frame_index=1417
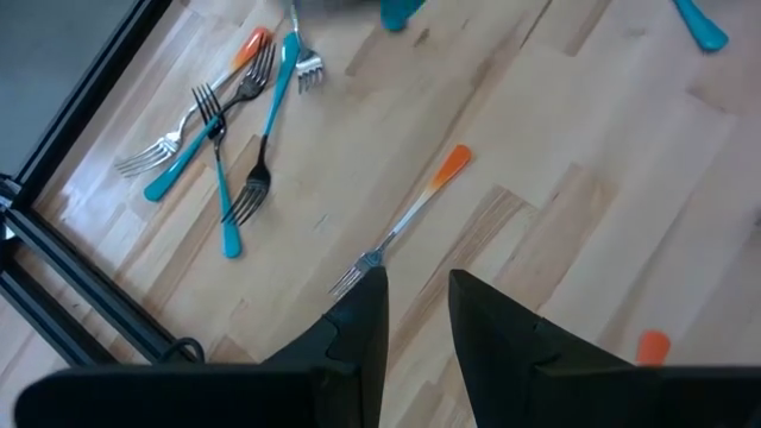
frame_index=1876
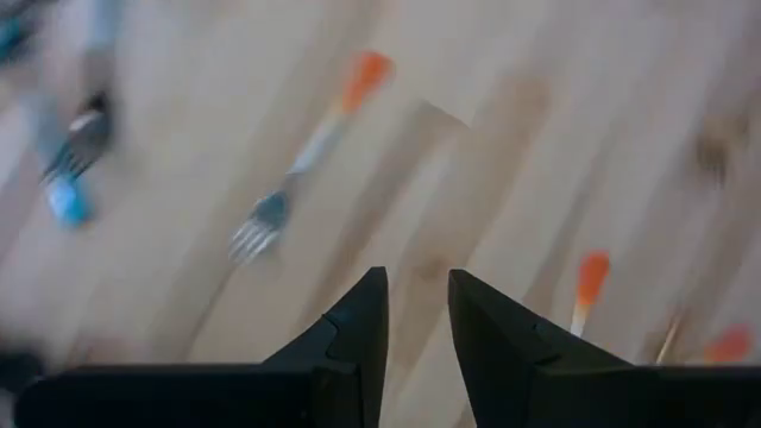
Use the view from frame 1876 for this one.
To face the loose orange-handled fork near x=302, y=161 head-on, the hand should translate 7 cm left and 0 cm up.
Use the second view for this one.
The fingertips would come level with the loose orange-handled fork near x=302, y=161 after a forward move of 17 cm.
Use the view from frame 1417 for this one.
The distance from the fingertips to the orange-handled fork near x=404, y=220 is 23 cm.
